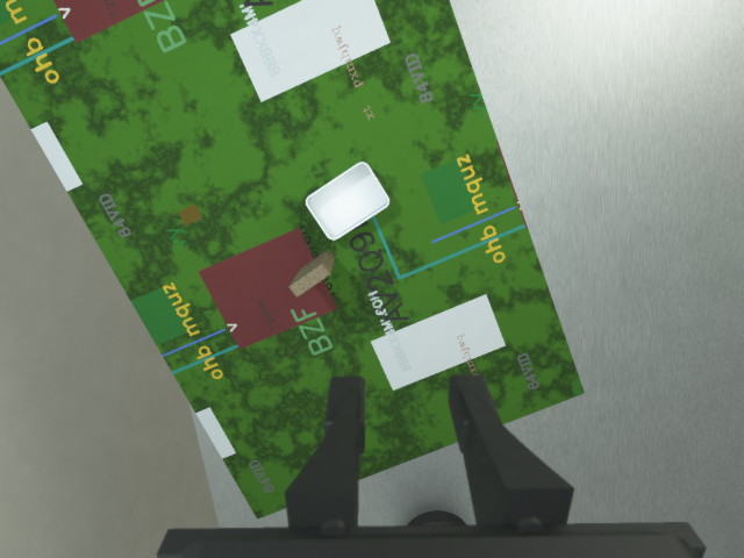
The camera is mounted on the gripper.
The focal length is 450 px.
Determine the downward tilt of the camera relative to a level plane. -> 76 deg
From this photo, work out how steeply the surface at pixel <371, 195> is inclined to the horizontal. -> 0 deg
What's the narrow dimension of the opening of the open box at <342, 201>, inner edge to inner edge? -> 48 mm
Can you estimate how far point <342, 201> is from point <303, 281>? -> 110 mm
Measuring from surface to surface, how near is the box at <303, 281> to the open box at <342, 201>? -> 14 mm
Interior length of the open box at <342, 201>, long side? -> 71 mm
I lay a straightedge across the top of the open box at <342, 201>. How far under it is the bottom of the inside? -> 22 mm
